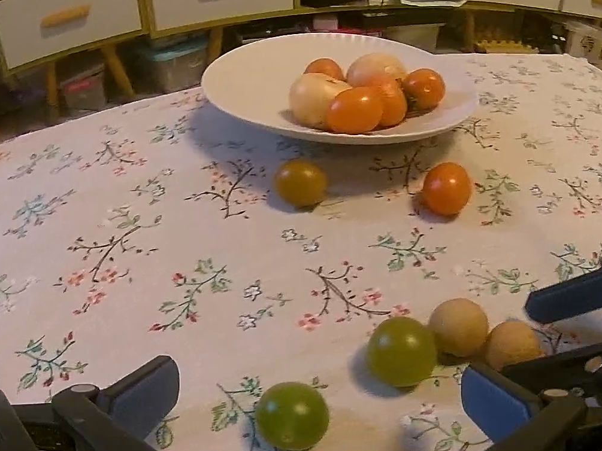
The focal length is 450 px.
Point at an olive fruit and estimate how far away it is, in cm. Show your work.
Location: (300, 182)
Endpoints: (282, 164), (320, 202)
Size in the image = √((320 − 282)² + (202 − 164)²) = 54 px
Physical size ≈ 3.3 cm
Depth = focal length × physical size ÷ size in the image = 450 × 3.3 ÷ 54 = 27.5 cm
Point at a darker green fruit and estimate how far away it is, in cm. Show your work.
Location: (292, 416)
Endpoints: (265, 391), (318, 443)
Size in the image = √((318 − 265)² + (443 − 391)²) = 74 px
Physical size ≈ 2.8 cm
Depth = focal length × physical size ÷ size in the image = 450 × 2.8 ÷ 74 = 17.0 cm
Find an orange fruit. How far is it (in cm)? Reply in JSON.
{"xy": [446, 187], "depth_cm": 25.7}
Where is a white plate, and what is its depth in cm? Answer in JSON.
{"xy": [244, 79], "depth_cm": 33.9}
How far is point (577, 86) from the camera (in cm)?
44.3
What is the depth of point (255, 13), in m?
1.005
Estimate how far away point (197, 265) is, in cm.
23.4
